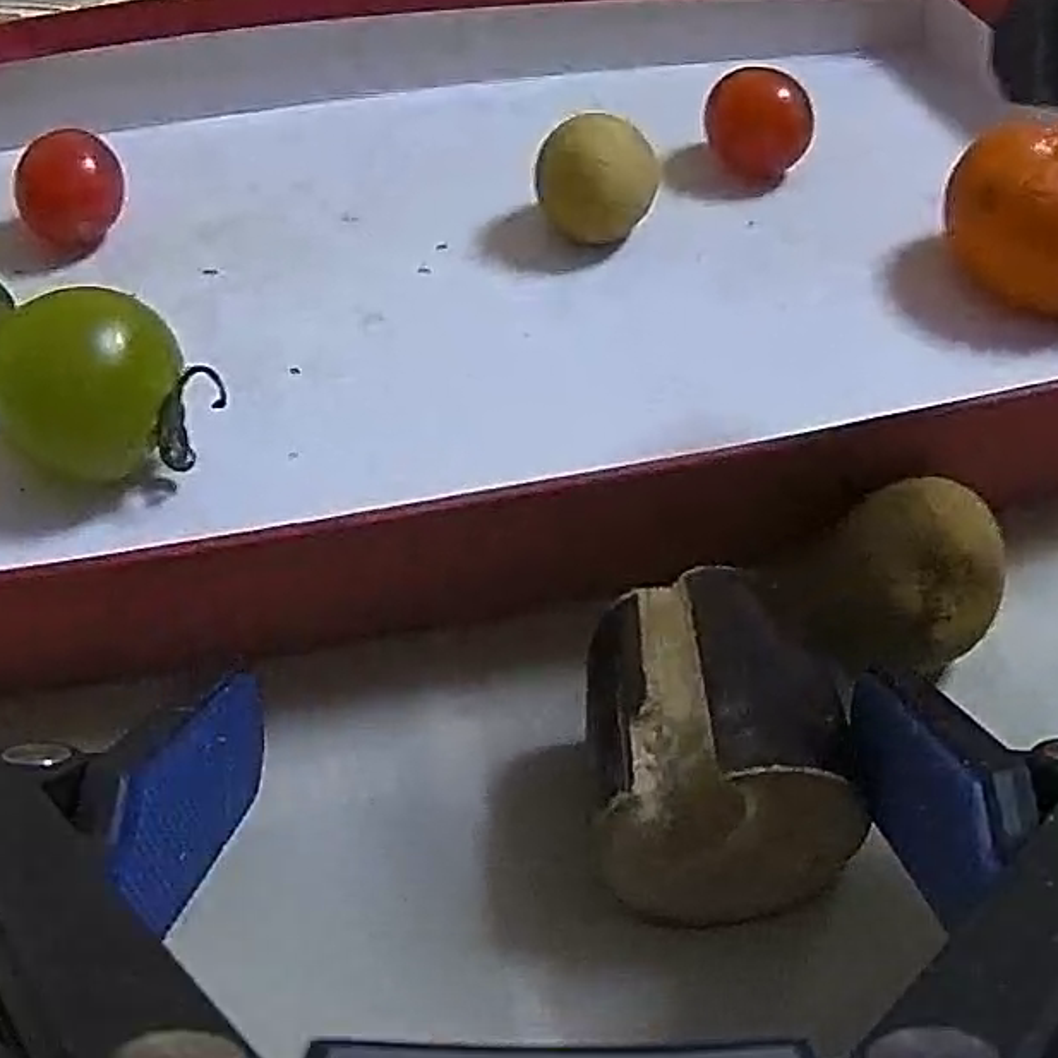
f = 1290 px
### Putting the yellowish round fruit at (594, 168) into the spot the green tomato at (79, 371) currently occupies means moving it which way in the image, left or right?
Left.

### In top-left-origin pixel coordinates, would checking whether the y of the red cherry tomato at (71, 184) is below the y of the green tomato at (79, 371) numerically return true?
Yes.

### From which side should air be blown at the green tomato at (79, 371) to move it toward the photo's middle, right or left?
Left.

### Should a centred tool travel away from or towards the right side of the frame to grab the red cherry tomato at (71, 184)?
Away from.

